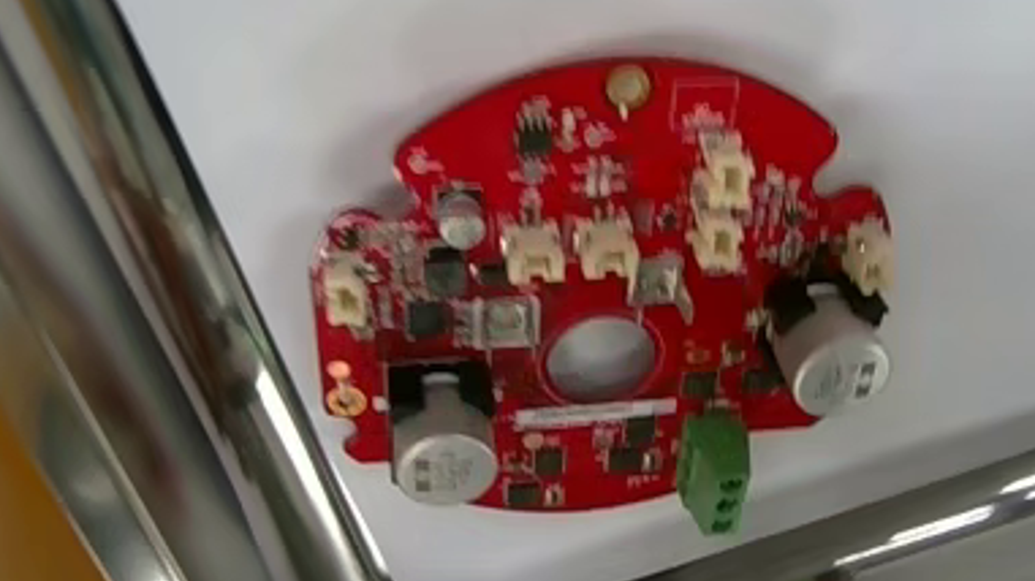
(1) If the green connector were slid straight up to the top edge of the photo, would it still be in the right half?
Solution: Yes.
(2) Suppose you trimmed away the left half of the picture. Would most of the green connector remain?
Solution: Yes.
